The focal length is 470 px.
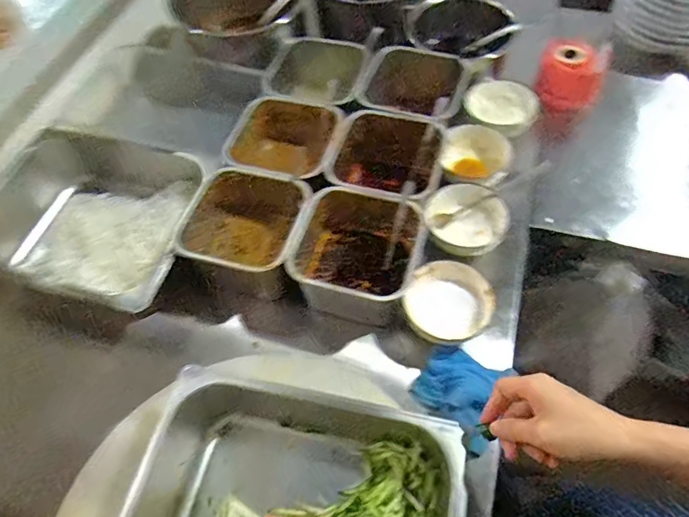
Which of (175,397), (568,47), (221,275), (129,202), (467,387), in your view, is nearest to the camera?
(175,397)

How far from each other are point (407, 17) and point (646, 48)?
1.597 ft

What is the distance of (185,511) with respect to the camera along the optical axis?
53.7 cm

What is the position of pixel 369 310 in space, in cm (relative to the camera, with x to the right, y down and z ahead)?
(3.4, 7.3, 65.6)

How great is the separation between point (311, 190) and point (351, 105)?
19.9cm

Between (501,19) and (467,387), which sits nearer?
(467,387)

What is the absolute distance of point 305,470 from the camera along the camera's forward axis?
0.56 m

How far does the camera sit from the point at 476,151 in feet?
2.59

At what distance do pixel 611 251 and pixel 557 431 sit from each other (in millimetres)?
429

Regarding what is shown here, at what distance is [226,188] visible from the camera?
2.337 ft

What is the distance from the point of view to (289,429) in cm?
58.4

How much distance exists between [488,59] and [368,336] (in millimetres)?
587

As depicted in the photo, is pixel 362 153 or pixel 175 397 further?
pixel 362 153

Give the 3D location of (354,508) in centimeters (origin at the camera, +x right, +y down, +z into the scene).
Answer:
(1.1, 27.4, 51.7)

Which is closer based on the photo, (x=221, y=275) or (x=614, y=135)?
(x=221, y=275)

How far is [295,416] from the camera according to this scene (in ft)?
1.95

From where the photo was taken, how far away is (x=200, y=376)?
540mm

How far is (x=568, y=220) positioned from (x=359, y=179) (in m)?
0.34

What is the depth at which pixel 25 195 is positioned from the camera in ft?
2.47

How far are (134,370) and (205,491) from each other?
32.5 cm

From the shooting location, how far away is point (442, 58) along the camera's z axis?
2.601 ft

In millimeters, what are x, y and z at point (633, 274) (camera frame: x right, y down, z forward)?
(451, 25, 737)

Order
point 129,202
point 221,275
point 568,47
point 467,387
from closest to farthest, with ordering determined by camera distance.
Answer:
point 467,387
point 221,275
point 129,202
point 568,47
